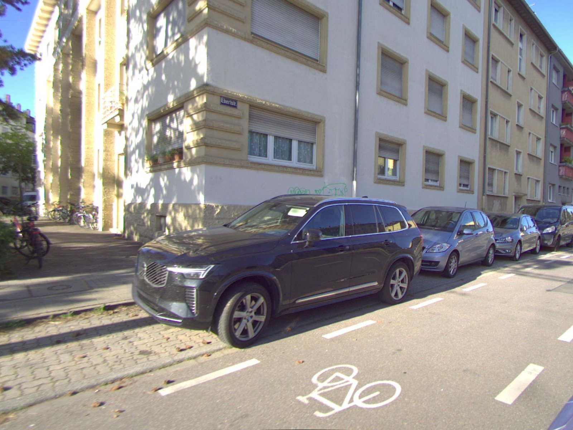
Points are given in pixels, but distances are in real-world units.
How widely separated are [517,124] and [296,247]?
24.0 m

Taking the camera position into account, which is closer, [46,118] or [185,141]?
[185,141]

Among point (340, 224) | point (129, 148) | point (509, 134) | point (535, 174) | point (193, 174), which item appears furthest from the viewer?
point (535, 174)

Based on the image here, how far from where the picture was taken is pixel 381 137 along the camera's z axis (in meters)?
13.2

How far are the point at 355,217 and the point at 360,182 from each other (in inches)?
280

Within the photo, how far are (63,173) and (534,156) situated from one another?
32816 mm

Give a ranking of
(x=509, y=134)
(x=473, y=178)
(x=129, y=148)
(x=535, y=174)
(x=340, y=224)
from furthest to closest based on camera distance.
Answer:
(x=535, y=174) > (x=509, y=134) > (x=473, y=178) > (x=129, y=148) > (x=340, y=224)

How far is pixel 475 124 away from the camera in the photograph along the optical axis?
1832 cm

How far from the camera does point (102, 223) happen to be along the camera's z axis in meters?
15.7

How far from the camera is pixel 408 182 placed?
1426 cm

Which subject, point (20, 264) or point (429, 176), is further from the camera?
point (429, 176)

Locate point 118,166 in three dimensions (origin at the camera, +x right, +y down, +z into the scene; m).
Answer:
(-7.11, -1.96, 15.41)

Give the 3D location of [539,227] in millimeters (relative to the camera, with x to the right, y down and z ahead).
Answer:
(9186, 450, 12450)

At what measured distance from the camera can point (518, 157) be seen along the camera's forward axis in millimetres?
23384

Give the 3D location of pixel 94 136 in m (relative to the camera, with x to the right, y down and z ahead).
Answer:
(-9.78, -3.87, 18.70)

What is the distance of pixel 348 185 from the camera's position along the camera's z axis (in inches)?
468

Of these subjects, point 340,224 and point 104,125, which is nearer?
point 340,224

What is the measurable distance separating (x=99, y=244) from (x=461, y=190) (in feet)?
52.1

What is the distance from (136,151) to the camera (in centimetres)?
1225

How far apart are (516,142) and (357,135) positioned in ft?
54.5

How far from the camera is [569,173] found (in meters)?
30.0

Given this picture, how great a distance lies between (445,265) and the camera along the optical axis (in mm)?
7901

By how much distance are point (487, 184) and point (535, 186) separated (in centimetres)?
903
